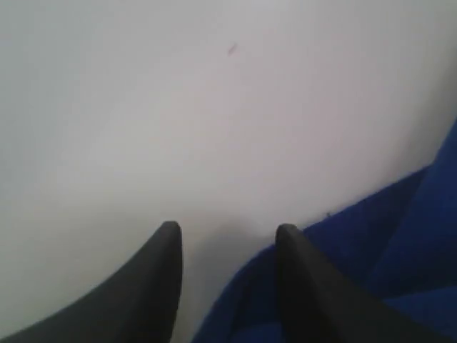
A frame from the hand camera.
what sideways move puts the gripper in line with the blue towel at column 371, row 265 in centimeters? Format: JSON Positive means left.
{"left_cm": -5.2}
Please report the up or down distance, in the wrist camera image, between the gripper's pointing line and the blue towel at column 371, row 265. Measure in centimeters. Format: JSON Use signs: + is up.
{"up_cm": -0.9}
